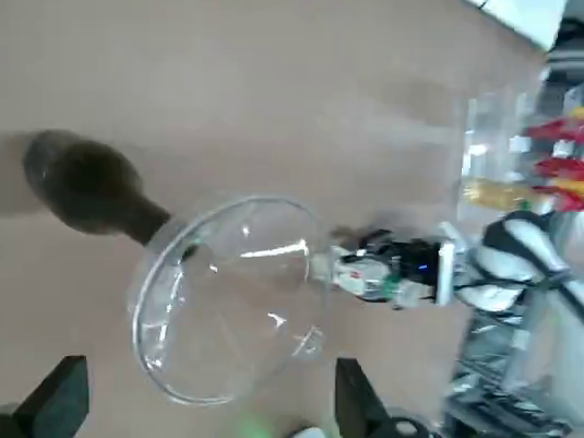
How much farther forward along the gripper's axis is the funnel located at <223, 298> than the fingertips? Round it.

Still 6 cm.

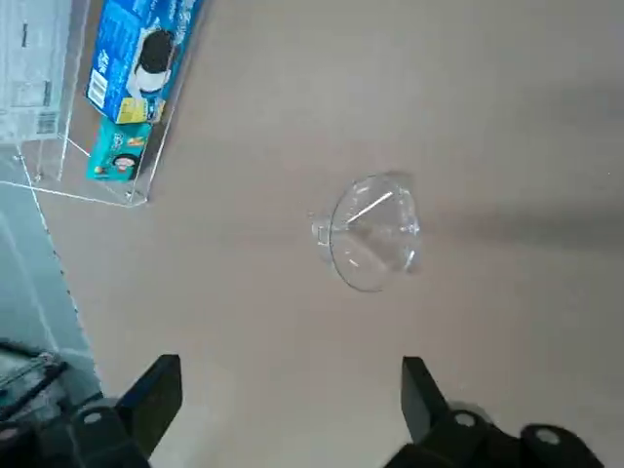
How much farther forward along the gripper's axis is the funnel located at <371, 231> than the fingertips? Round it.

Still 27 cm.

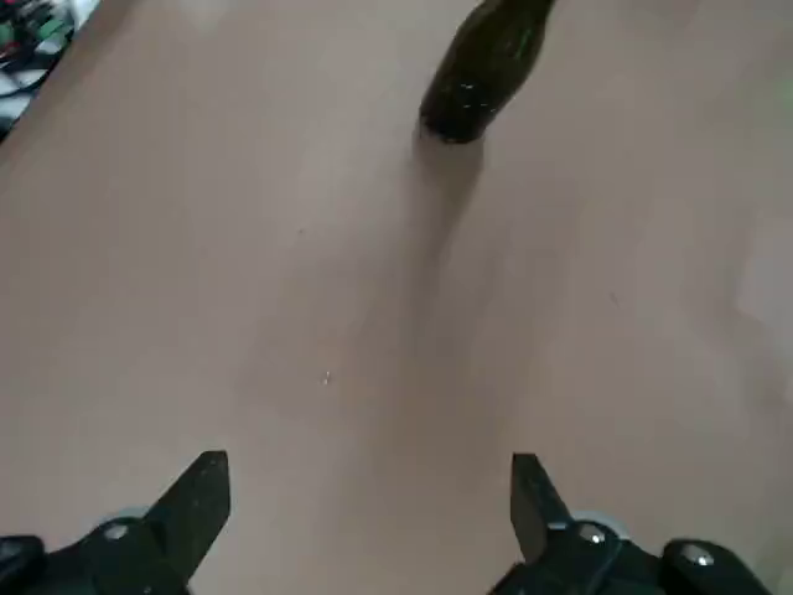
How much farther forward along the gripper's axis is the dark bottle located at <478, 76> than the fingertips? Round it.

Still 35 cm.

